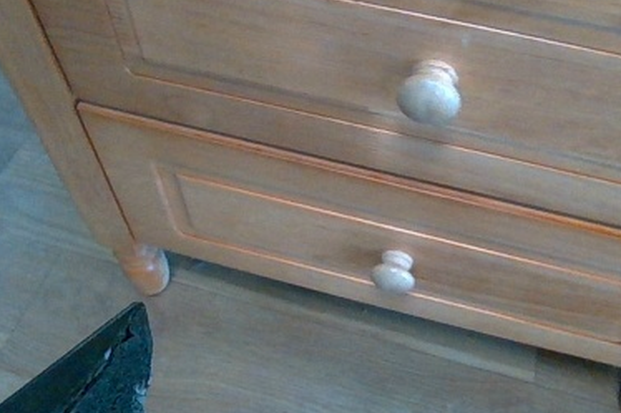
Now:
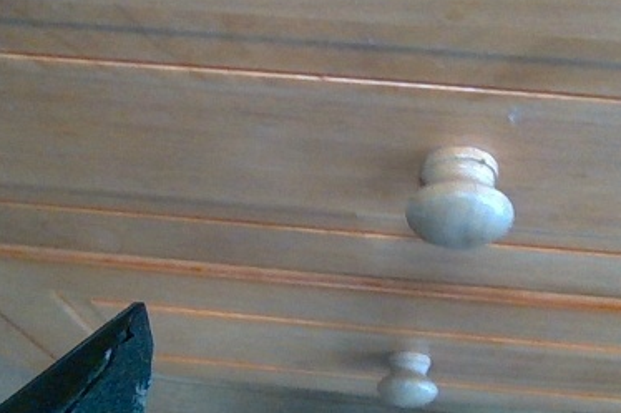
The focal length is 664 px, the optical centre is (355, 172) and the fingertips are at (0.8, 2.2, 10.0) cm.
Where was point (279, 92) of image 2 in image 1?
[333, 9]
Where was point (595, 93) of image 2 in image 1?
[511, 29]
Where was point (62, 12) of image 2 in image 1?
out of view
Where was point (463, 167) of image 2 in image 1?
[434, 71]
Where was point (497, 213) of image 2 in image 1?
[449, 96]
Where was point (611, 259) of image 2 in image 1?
[536, 169]
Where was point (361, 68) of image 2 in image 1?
out of view
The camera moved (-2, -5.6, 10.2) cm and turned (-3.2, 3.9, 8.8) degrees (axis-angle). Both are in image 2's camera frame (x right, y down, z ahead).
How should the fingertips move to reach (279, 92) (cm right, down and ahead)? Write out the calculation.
In image 1: (333, 9)
Lens distortion: small
Corrected for the turn = (333, 9) rotated by (3.2, -3.9, -8.8) degrees = (259, -23)
Disparity in y = -23 - 92 = -115 px
Pixels from centre = -23 - 172 = -195 px
Depth = (focal length * move down - pixels from centre * move ahead) / disparity = (664 * (-5.6) - (-195) * 10.2) / (-115) = (-3718.4 - (-1989)) / (-115) = -1729.4 / (-115) = 15.0 cm
Right of the camera = (x - centre x) * depth / focal length = (279 - 355) * 15.0 / 664 = -1.7 cm
Down from the camera = (y - centre y) * depth / focal length = (92 - 172) * 15.0 / 664 = -1.8 cm
From the fingertips = (right, down, depth) - fingertips = (-1.7, -1.8, 15.0) - (0.8, 2.2, 10.0) = (-2.5, -4.0, 5.0) cm
Would the fingertips close on that exact spot? no
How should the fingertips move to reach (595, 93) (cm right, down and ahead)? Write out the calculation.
In image 1: (511, 29)
Lens distortion: small
Corrected for the turn = (511, 29) rotated by (3.2, -3.9, -8.8) degrees = (440, -27)
Disparity in x = 440 - 595 = -155 px
Pixels from centre = 440 - 355 = 85 px
Depth = (focal length * move right - pixels from centre * move ahead) / disparity = (664 * (-2) - 85 * 10.2) / (-155) = (-1328 - 867) / (-155) = -2195 / (-155) = 14.2 cm
Right of the camera = (x - centre x) * depth / focal length = (595 - 355) * 14.2 / 664 = 5.1 cm
Down from the camera = (y - centre y) * depth / focal length = (93 - 172) * 14.2 / 664 = -1.7 cm
From the fingertips = (right, down, depth) - fingertips = (5.1, -1.7, 14.2) - (0.8, 2.2, 10.0) = (4.3, -3.9, 4.2) cm
Would the fingertips close on that exact spot? no
